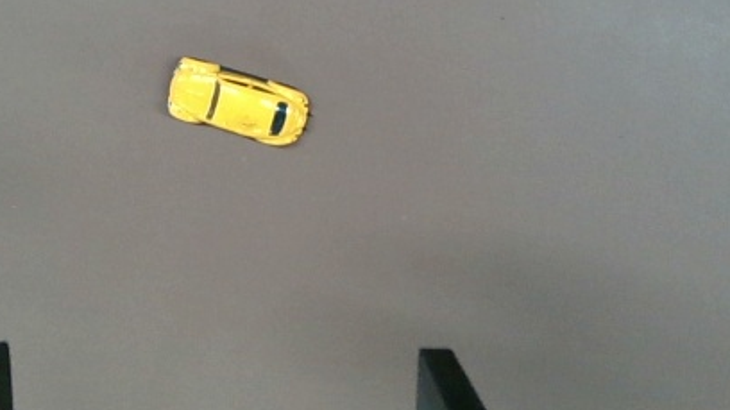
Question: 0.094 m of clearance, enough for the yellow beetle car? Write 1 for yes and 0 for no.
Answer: 1

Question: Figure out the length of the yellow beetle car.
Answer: 0.107 m.

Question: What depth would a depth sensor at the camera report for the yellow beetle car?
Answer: 0.518 m.

